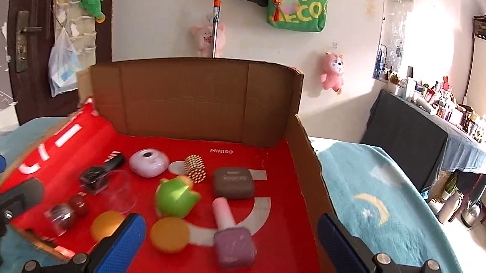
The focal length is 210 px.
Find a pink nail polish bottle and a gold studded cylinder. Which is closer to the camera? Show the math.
Pink nail polish bottle: at (234, 244), depth ≈ 16.7 cm
Gold studded cylinder: at (195, 168), depth ≈ 25.6 cm
Depths: 16.7 < 25.6
Closer: pink nail polish bottle
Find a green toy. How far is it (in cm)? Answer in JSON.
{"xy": [174, 197], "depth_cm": 19.5}
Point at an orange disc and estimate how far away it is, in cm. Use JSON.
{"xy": [168, 234], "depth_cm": 17.3}
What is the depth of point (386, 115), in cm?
104.7
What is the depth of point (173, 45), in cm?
109.4
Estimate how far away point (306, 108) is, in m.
1.26
